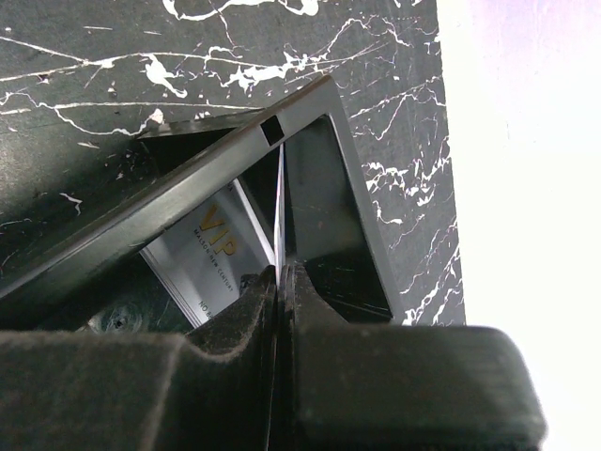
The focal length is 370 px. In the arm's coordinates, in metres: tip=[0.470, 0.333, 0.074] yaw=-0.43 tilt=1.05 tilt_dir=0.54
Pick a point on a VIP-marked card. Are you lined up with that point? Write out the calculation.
VIP-marked card: pixel (211, 254)
Where the gripper would land if lowered straight down: (220, 258)
Error right in the image ≈ -0.005 m
Error up in the image ≈ 0.002 m
Image right, in the arm's axes = (cos(yaw), sin(yaw)) = (cos(-0.43), sin(-0.43)) = (0.909, -0.417)
Image up, in the arm's axes = (-sin(yaw), cos(yaw)) = (0.417, 0.909)
Move = error right * image right + error up * image up = -0.005 * (0.909, -0.417) + 0.002 * (0.417, 0.909) = (-0.004, 0.004) m
Goal = tip + move = (0.470, 0.333) + (-0.004, 0.004) = (0.466, 0.337) m
Distance to move = sqrt((-0.004)^2 + 0.004^2) = 0.006 m
Lined up (within 0.02 m)? 0.006 < 0.02, so yes
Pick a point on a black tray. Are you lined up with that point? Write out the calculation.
Black tray: pixel (235, 160)
Where the gripper would land if lowered straight down: (220, 258)
Error right in the image ≈ -0.042 m (as if seen from straight overhead; perspective puts the point's pixel right of the landing spot)
Error up in the image ≈ 0.039 m
Image right, in the arm's axes = (cos(yaw), sin(yaw)) = (cos(-0.43), sin(-0.43)) = (0.909, -0.417)
Image up, in the arm's axes = (-sin(yaw), cos(yaw)) = (0.417, 0.909)
Move = error right * image right + error up * image up = -0.042 * (0.909, -0.417) + 0.039 * (0.417, 0.909) = (-0.022, 0.053) m
Goal = tip + move = (0.470, 0.333) + (-0.022, 0.053) = (0.448, 0.386) m
Distance to move = sqrt((-0.022)^2 + 0.053^2) = 0.057 m
Lined up (within 0.02 m)? 0.057 >= 0.02, so no
